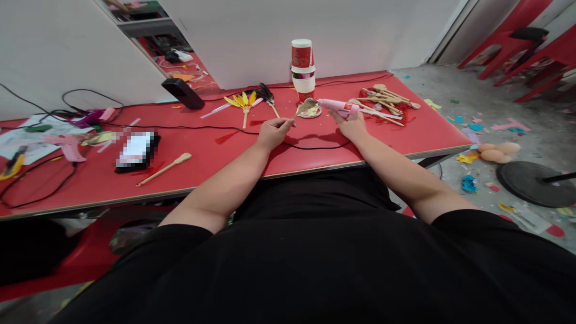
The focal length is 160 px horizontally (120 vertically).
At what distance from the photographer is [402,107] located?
0.485 m

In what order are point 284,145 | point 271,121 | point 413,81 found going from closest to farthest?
1. point 271,121
2. point 284,145
3. point 413,81

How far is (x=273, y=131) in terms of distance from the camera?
16.47 inches

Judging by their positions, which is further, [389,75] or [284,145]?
[389,75]

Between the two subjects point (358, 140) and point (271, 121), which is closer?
point (358, 140)

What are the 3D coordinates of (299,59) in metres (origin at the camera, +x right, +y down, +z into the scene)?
(0.034, -0.381, 0.422)

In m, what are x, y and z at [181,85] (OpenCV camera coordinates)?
(-0.353, -0.342, 0.581)

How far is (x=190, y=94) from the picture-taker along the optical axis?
61.7 centimetres

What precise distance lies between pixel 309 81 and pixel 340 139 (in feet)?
0.897

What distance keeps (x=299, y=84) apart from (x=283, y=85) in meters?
0.215

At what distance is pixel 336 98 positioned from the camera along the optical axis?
0.567m

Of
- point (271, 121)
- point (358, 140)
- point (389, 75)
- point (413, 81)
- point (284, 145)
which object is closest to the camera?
point (358, 140)

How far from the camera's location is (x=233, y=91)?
725 millimetres

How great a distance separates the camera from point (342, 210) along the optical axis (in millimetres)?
250

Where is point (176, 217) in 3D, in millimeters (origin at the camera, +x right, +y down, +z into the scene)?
(-192, 130, 317)

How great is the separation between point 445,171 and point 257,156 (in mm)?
1402

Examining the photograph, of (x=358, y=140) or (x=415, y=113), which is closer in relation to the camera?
(x=358, y=140)

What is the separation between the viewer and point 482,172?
3.093ft

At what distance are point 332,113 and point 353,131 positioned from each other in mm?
91

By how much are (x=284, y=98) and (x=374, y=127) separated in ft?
1.268

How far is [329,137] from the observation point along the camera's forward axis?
47.0 centimetres

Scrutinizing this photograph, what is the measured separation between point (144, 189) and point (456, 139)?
0.913 meters

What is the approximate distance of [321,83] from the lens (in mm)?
637
